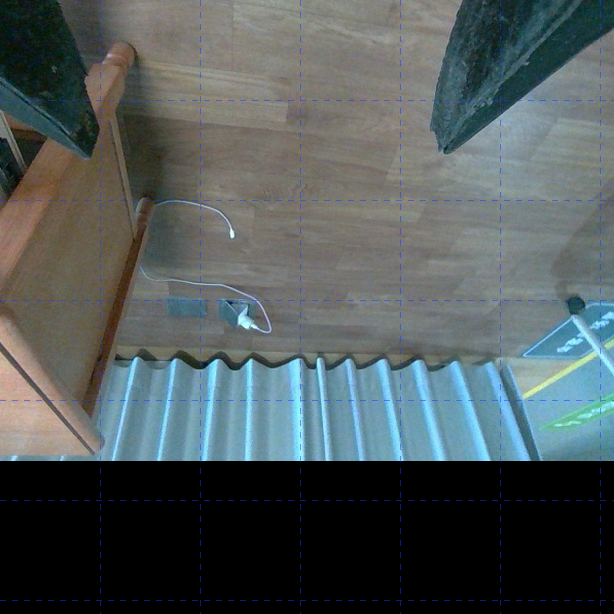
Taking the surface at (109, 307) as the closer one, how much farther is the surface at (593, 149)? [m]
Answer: 0.182
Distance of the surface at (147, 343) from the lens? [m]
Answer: 1.555
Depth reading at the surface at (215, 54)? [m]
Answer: 0.692
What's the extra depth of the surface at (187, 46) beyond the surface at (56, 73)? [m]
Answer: 0.597
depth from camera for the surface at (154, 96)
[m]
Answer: 0.751
